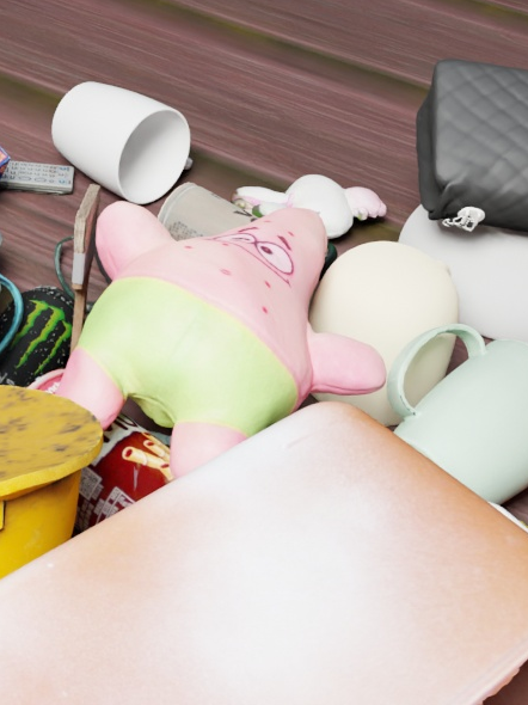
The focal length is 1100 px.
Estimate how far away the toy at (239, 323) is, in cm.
63.8
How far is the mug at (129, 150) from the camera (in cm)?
90.5
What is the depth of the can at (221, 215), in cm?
80.8
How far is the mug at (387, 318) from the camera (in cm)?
73.1
